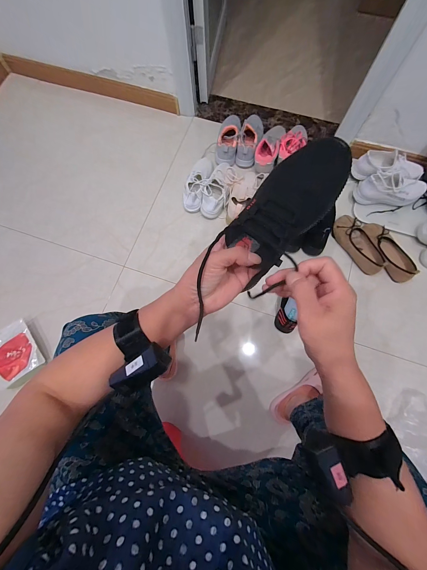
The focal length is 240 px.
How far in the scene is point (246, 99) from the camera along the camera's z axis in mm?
1100

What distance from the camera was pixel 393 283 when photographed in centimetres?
85.9

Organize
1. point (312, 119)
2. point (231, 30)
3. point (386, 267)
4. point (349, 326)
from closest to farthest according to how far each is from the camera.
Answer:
point (349, 326)
point (386, 267)
point (312, 119)
point (231, 30)

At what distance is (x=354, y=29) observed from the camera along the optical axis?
1.25 meters

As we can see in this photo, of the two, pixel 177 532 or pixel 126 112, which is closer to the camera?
pixel 177 532

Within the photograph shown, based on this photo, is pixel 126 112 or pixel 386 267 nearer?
pixel 386 267

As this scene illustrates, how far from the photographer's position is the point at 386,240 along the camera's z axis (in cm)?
87.0

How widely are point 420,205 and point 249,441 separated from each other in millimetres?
1059

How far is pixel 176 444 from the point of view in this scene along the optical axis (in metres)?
0.73

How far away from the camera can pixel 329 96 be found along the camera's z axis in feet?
3.75

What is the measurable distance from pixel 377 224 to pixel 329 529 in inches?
35.70

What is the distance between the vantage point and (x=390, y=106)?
0.81m

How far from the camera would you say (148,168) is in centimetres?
102.7

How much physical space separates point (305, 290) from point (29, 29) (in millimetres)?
1800

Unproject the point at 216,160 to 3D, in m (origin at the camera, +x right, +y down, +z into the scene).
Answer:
(0.011, -0.519, 1.008)

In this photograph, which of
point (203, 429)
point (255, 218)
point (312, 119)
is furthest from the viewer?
point (312, 119)

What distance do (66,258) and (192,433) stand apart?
772 millimetres

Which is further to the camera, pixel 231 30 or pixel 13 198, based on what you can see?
pixel 231 30

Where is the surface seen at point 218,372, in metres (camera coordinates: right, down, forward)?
(0.017, 0.289, 0.799)

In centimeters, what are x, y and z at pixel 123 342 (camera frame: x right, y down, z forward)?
(-10.9, 7.0, 29.2)

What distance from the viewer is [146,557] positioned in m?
0.20

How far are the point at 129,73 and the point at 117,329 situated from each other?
1208mm

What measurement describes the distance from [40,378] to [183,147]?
1.04 meters
